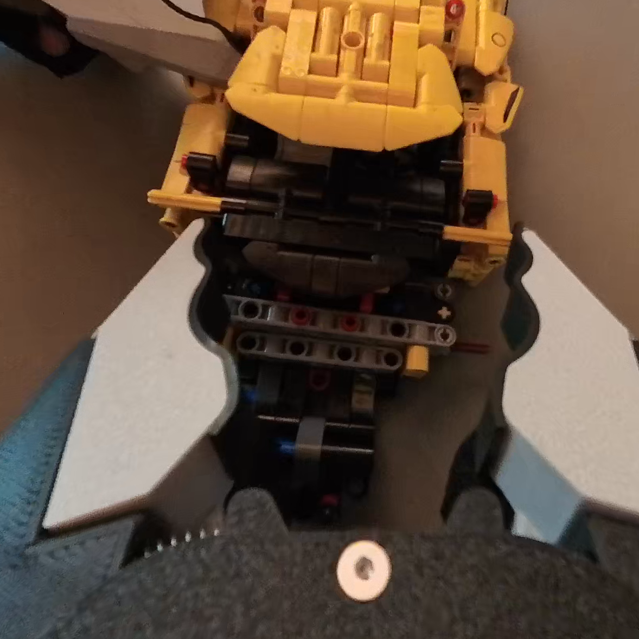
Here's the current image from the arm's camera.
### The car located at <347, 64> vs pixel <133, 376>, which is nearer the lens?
Looks like pixel <133, 376>.

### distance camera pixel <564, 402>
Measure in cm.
I'd estimate 7.1 centimetres.

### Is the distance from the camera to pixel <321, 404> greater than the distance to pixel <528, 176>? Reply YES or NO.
NO

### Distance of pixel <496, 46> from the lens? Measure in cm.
I'd estimate 14.0 centimetres.

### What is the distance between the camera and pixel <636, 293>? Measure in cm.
Around 17.1 centimetres.

